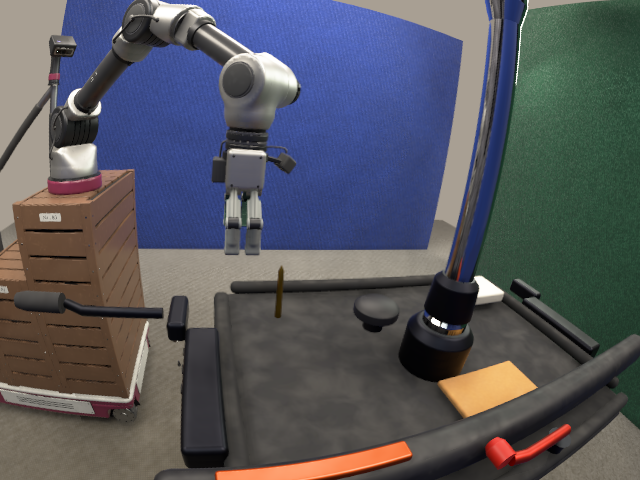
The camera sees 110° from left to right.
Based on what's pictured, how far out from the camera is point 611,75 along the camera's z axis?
1.215m

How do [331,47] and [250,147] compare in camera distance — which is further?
[331,47]

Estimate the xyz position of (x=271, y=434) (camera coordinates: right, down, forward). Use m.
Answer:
(-0.056, 0.225, 0.338)

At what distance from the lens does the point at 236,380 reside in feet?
1.285

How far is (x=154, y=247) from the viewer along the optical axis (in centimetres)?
247.5

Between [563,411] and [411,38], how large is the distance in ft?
9.475

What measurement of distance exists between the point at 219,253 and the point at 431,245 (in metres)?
2.145

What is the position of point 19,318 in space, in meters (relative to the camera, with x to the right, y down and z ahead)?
(-0.950, 0.248, 0.729)

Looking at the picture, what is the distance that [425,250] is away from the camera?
3.225 m

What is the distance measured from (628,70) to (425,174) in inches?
78.75

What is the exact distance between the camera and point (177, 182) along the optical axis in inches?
92.61

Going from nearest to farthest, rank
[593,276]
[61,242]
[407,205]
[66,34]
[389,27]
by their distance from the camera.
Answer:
1. [61,242]
2. [593,276]
3. [66,34]
4. [389,27]
5. [407,205]

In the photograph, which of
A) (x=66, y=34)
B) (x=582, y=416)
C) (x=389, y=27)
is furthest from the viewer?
(x=389, y=27)

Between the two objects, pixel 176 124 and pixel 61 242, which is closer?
pixel 61 242

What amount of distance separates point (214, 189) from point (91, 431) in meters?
1.913

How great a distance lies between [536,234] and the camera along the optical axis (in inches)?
74.54

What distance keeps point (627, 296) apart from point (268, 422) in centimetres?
192.1

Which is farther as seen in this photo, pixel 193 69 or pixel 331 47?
pixel 331 47

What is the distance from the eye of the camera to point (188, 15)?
0.495 m

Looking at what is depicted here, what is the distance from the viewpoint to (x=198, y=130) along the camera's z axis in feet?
7.412

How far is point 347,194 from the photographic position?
2.789 m

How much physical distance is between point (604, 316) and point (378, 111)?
2.234 metres

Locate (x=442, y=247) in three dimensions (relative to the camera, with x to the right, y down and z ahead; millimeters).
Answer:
(1301, 80, 3379)
